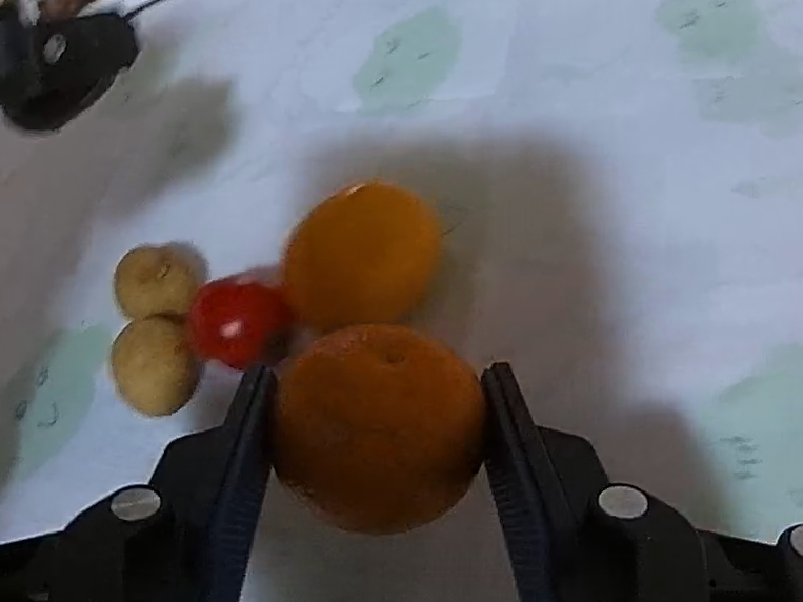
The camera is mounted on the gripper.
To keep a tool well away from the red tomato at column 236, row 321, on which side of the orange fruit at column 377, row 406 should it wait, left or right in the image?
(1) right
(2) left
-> (1) right
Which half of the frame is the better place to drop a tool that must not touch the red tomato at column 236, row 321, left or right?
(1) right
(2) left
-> (1) right
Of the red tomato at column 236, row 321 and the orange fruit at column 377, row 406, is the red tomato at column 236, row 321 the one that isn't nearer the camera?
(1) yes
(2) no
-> (1) yes
